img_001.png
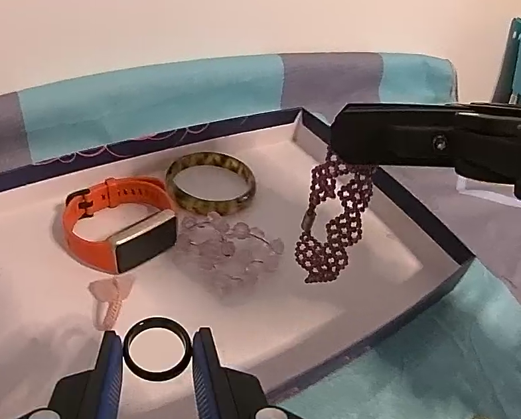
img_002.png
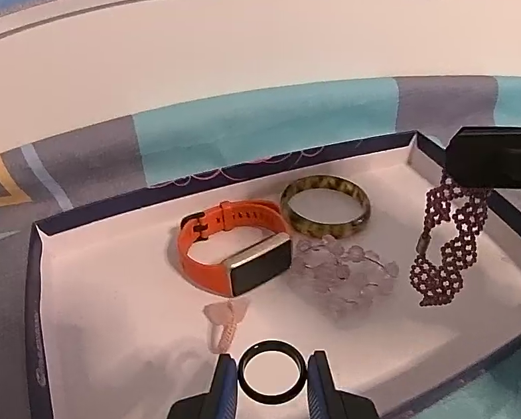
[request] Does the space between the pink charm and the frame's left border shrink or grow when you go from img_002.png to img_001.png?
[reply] Shrink.
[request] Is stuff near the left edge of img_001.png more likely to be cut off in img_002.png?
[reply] No.
